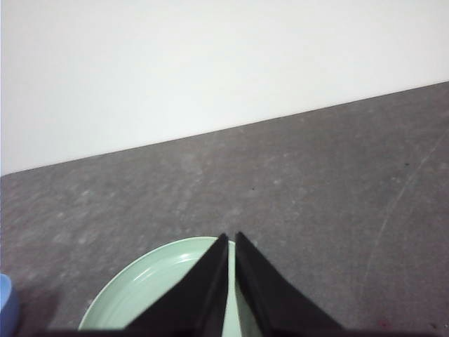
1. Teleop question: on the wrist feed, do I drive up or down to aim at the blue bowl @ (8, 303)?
In the camera picture, the vertical way to aim at the blue bowl @ (8, 303) is down.
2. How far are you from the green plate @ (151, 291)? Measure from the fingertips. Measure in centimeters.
The distance from the fingertips to the green plate @ (151, 291) is 29.4 centimeters.
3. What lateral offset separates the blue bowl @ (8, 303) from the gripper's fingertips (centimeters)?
The off-center distance of the blue bowl @ (8, 303) from the gripper centerline is 24.7 centimeters left.
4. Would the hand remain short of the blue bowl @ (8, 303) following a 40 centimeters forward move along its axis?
Nope
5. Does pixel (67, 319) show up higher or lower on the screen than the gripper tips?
Pixel (67, 319) is lower in the image.
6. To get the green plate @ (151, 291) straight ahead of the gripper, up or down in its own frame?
In the end effector's frame, pointing straight at the green plate @ (151, 291) requires the gripper to move down.
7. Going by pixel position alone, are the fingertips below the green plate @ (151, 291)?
Nope.
